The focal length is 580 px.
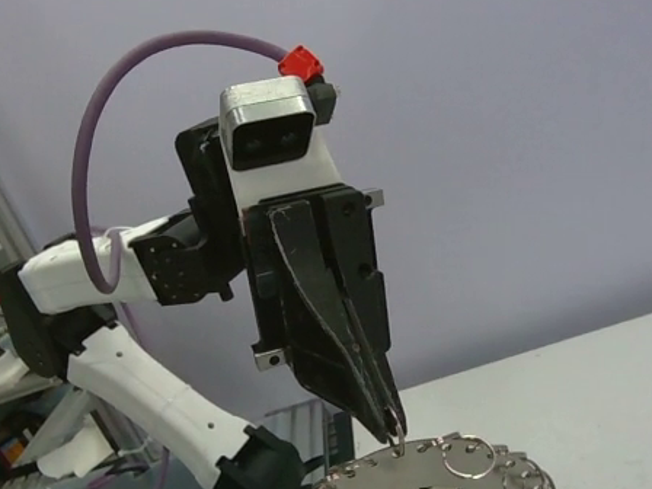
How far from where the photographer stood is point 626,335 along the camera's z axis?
726mm

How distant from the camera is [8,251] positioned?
2.496ft

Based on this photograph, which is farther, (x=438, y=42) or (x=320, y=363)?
(x=438, y=42)

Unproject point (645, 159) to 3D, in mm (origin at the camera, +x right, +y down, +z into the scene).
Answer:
(406, -107, 750)

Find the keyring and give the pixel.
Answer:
[476, 473]

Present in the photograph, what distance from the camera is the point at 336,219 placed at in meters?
0.28

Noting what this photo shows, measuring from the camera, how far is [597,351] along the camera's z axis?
716 millimetres

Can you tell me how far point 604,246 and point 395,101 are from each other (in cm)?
34.7

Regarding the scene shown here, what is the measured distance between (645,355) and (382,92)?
1.453ft

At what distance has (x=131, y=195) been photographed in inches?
29.67

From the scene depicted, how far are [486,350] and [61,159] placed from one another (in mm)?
644

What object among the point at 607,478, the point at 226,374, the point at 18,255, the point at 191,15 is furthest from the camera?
the point at 226,374

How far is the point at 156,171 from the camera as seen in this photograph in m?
0.74

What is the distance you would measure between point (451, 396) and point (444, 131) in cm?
33.9

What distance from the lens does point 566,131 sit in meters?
0.74

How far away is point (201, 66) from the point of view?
702 millimetres

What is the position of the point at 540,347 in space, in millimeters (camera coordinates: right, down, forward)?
(310, 149, 833)

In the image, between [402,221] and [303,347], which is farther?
[402,221]
